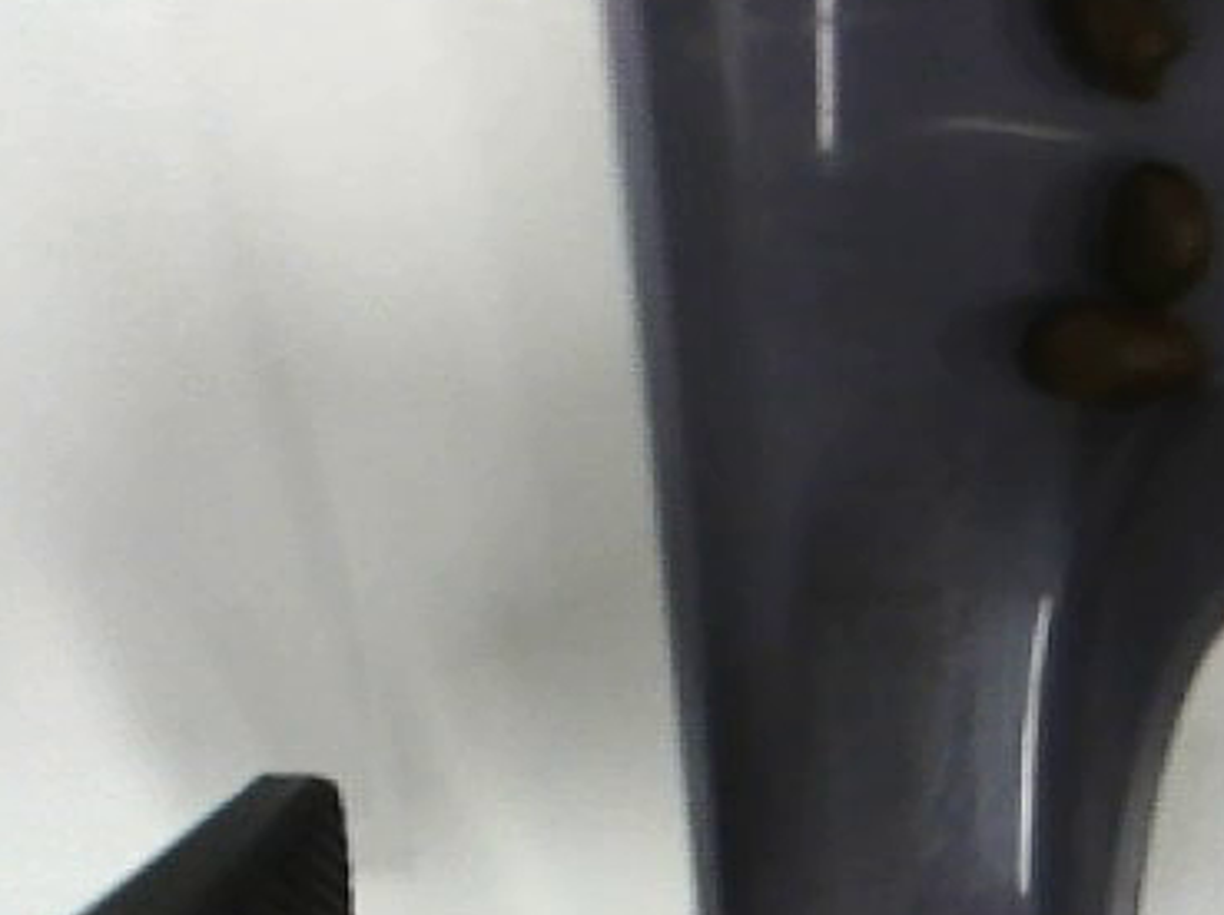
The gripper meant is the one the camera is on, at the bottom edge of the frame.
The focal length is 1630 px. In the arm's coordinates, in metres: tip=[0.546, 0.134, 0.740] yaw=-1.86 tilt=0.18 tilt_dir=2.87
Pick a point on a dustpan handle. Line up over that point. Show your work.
Dustpan handle: at (887, 734)
Going straight down, the gripper lands at: (804, 644)
Error right in the picture ≈ 0.008 m
Error up in the picture ≈ -0.009 m
Picture right, in the arm's axes = (cos(yaw), sin(yaw)) = (cos(-1.86), sin(-1.86)) = (-0.285, -0.958)
Picture up, in the arm's axes = (-sin(yaw), cos(yaw)) = (0.958, -0.285)
Move = error right × picture right + error up × picture up = 0.008 × (-0.285, -0.958) + (-0.009) × (0.958, -0.285) = (-0.011, -0.005) m
Target = tip + move = (0.546, 0.134) + (-0.011, -0.005) = (0.535, 0.129) m
Length of the move = √((-0.011)² + (-0.005)²) = 0.012 m
Already lined up (within 0.02 m)? 0.012 < 0.02, so yes
